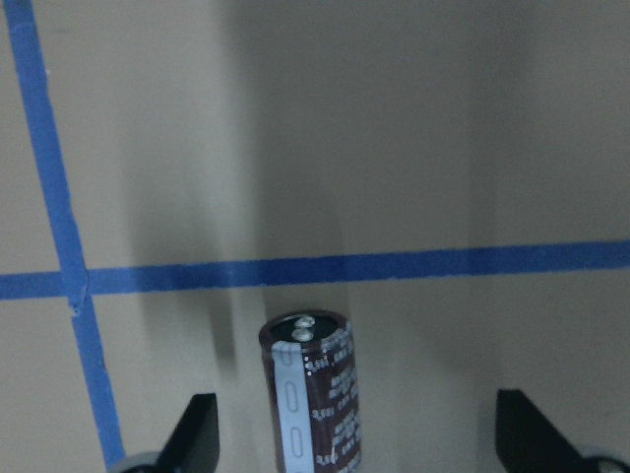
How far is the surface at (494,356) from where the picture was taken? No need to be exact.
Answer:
16 centimeters
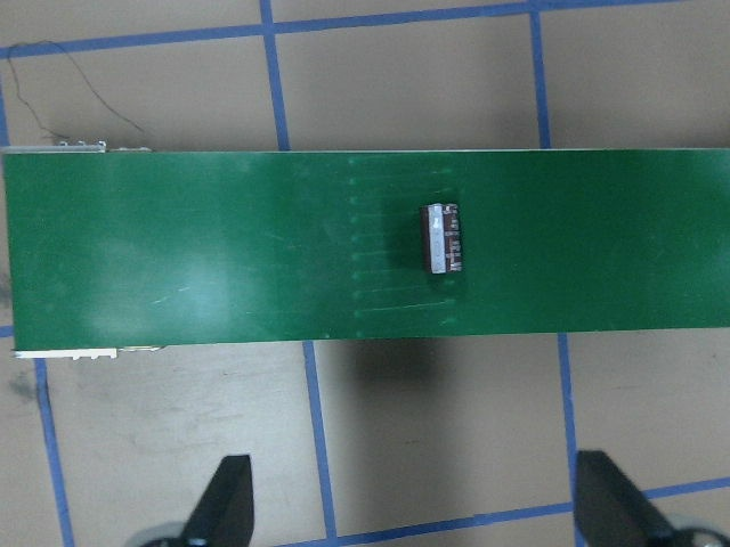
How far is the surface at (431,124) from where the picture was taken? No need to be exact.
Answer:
49 centimeters
